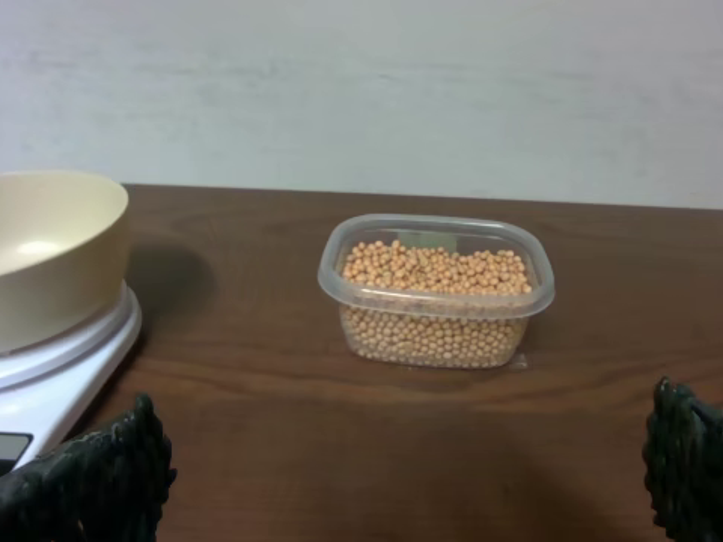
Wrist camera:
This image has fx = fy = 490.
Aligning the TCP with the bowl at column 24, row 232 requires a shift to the left.
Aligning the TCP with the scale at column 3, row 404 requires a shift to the left.
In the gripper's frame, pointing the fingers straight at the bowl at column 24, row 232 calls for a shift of 28.7 centimeters left and 5.8 centimeters down.
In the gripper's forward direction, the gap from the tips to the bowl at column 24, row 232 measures 27.6 centimeters.
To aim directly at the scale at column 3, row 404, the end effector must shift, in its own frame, down.
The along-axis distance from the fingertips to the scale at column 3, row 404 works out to 15.1 centimeters.
